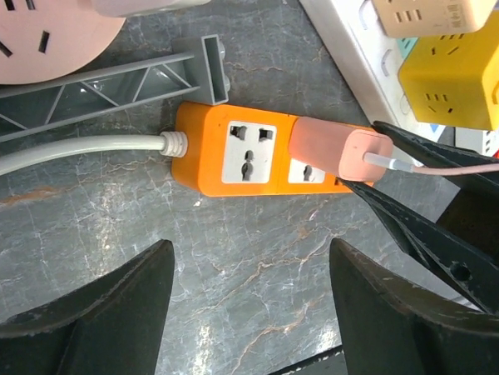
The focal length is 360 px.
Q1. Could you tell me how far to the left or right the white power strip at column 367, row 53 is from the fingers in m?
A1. right: 0.078

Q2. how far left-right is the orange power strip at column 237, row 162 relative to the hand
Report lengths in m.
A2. left: 0.007

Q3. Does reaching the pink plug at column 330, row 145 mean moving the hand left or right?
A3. right

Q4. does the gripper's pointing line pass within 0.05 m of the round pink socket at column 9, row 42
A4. no

